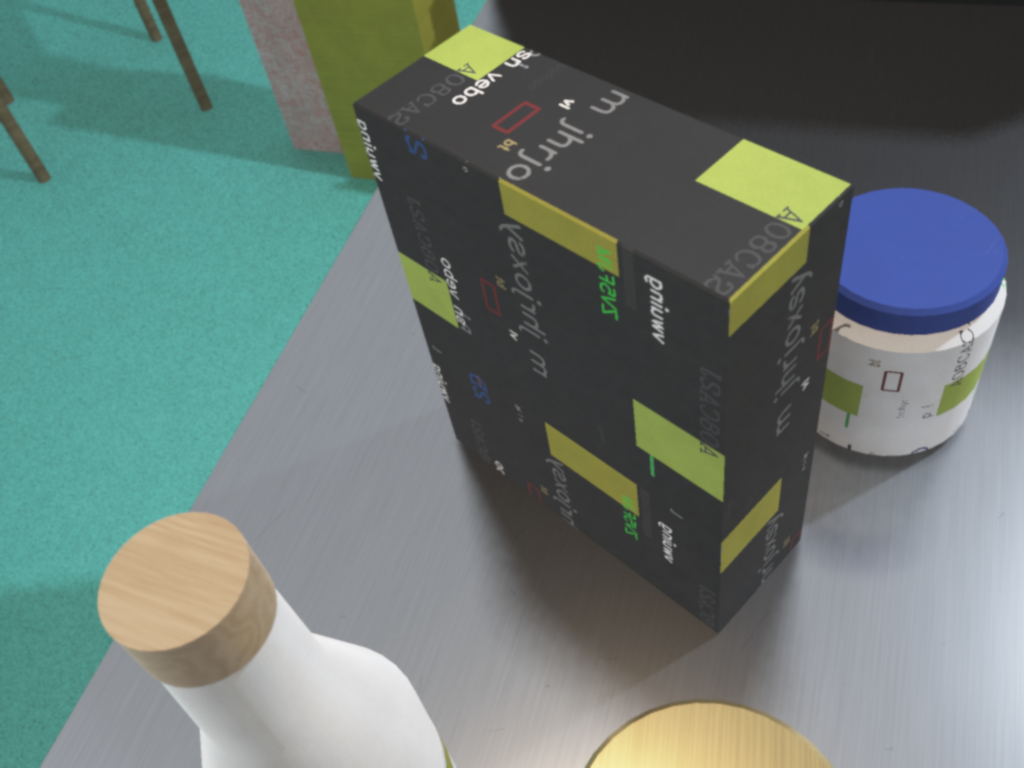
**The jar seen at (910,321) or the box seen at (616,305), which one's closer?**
The box.

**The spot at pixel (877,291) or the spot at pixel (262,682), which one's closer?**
The spot at pixel (262,682).

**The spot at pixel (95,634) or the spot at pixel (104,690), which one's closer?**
The spot at pixel (104,690).

